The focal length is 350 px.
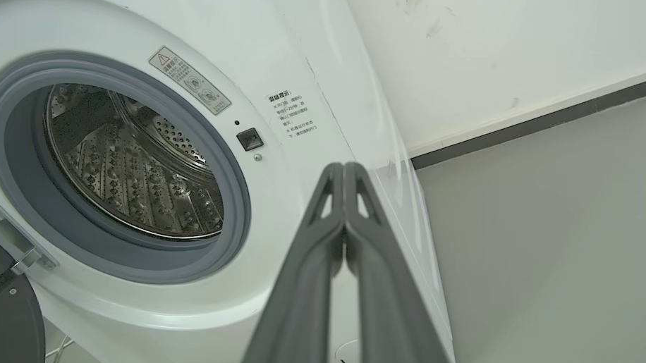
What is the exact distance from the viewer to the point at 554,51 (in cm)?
81.1

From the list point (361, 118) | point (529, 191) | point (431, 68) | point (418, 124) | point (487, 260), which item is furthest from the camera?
point (418, 124)

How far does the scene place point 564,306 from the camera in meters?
0.56

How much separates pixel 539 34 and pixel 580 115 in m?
0.26

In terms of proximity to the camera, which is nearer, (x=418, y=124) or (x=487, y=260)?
(x=487, y=260)

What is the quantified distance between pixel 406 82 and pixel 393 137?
266 mm

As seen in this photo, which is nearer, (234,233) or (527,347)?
(234,233)

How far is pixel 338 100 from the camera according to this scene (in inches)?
14.55

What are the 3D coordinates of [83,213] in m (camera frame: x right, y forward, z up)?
(-0.383, 0.573, -0.050)

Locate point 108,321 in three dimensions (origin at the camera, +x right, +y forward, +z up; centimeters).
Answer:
(-34.9, 59.0, -22.6)

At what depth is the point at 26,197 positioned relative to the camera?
19.09 inches

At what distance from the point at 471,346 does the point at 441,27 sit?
709 mm

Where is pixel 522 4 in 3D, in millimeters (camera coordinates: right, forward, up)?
(474, 768, 421)

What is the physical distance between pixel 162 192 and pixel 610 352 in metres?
0.87

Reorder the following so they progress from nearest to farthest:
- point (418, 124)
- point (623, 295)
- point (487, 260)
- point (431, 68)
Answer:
point (623, 295), point (487, 260), point (431, 68), point (418, 124)

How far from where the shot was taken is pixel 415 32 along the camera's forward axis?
851mm

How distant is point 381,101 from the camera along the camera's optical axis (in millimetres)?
743

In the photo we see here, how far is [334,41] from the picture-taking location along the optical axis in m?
0.45

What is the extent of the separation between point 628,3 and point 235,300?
104.7 cm

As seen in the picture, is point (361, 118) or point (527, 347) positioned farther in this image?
point (527, 347)

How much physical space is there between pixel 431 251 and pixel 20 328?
693 millimetres

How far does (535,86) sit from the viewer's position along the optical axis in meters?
0.87

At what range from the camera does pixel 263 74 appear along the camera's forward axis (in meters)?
0.31
